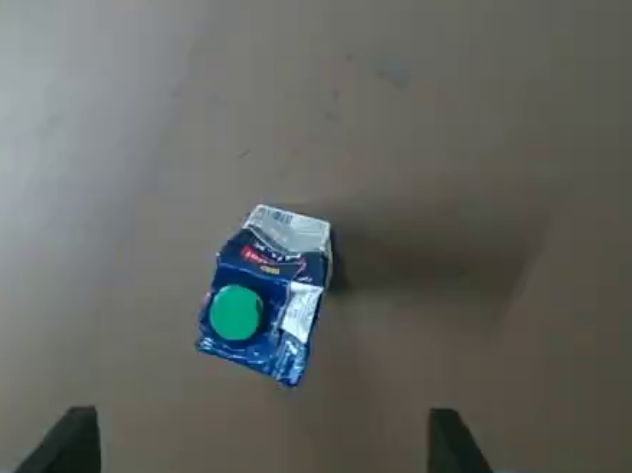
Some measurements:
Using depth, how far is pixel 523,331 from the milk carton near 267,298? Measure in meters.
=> 0.300
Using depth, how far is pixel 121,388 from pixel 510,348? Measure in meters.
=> 0.385
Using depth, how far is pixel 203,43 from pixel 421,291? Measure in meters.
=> 0.307
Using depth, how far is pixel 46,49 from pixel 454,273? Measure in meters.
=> 0.437
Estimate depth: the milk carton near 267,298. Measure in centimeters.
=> 34.4
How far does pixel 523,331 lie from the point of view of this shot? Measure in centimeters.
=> 53.4
